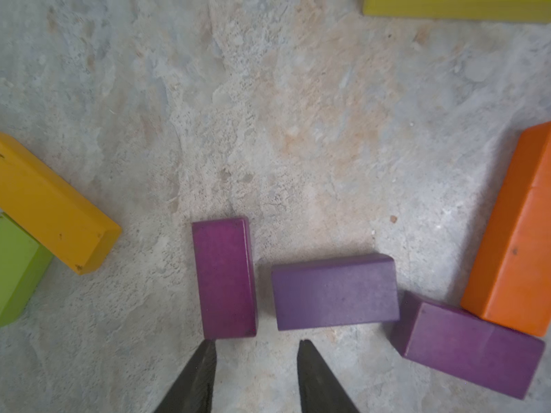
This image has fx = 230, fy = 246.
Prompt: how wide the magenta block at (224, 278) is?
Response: 1.1 inches

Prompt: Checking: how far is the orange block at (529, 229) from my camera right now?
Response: 4.1 inches

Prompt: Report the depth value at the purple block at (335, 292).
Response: 4.4 inches

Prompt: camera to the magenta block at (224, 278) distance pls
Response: 4.6 inches

